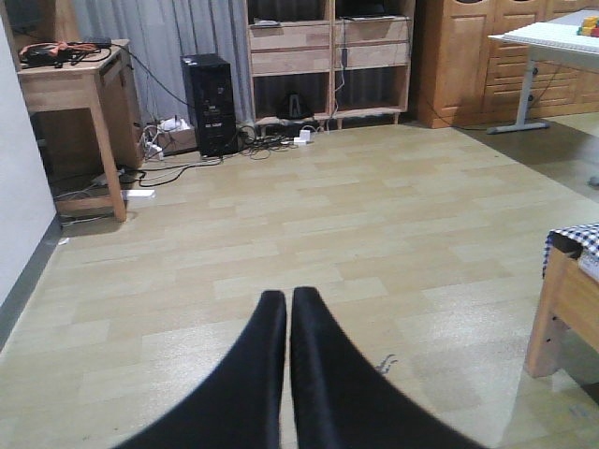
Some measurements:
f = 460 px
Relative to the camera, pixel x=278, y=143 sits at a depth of 327.3 centimeters.
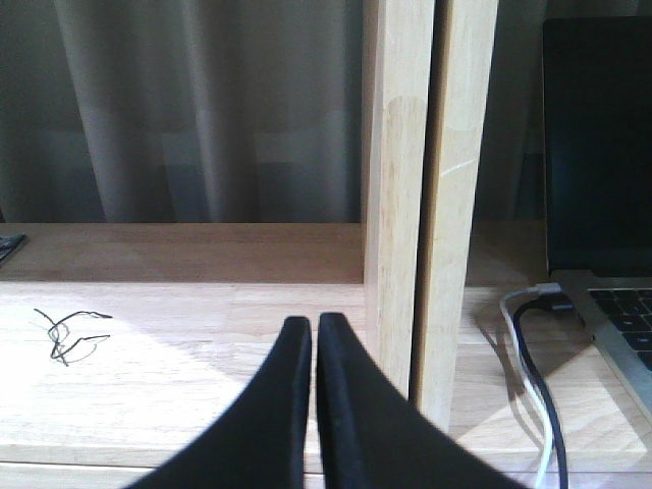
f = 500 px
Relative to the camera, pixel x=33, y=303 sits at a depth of 44.3 centimeters.
